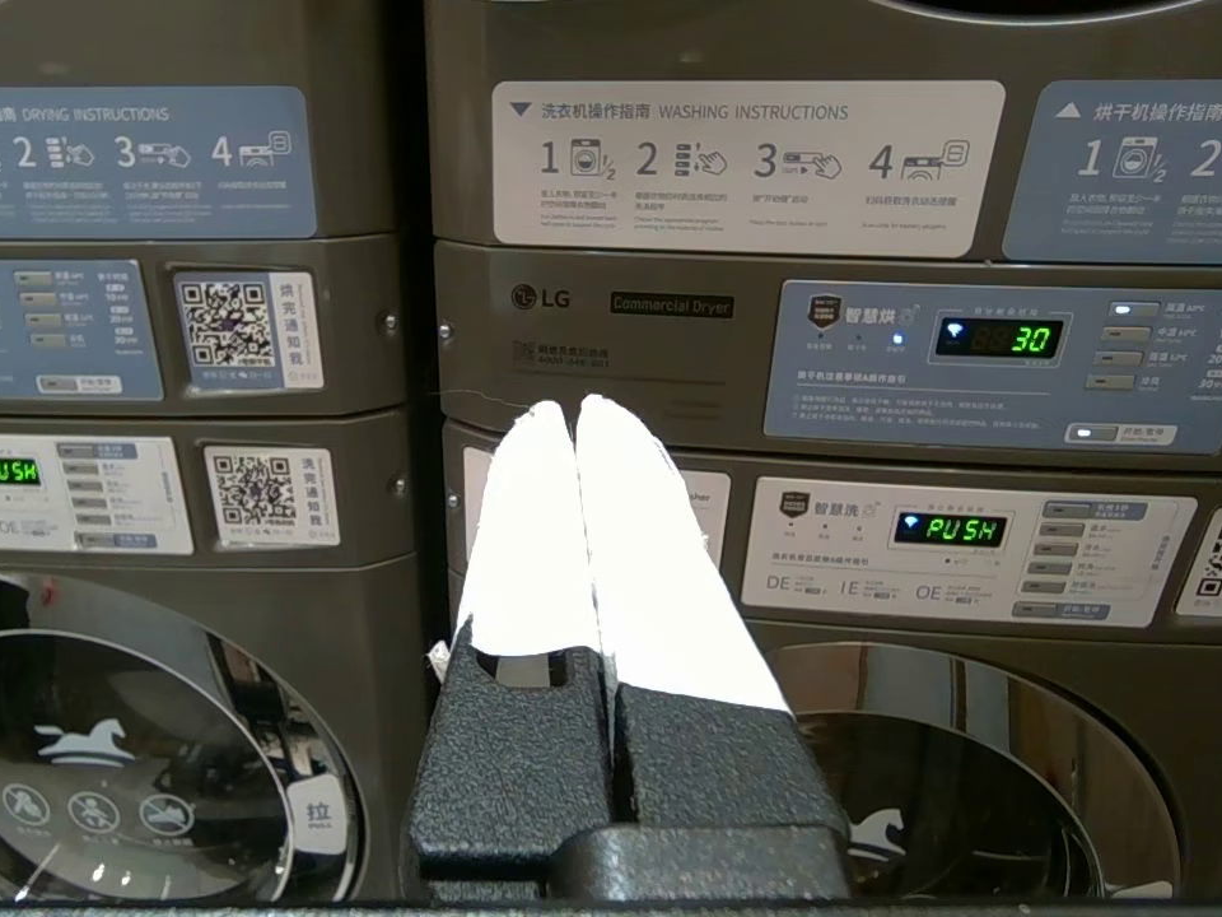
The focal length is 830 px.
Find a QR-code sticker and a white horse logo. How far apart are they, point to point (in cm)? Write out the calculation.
QR-code sticker: at (273, 482), depth ≈ 65.3 cm
White horse logo: at (74, 749), depth ≈ 80.5 cm
Difference in the image plane ≈ 35.7 cm
Depth difference = 80.5 − 65.3 = 15.2 cm
Total distance = √(difference in the image plane² + depth difference²) = √(35.7² + 15.2²) = 38.8 cm
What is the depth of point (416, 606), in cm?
72.7
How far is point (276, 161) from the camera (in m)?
0.546
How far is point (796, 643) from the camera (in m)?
0.622
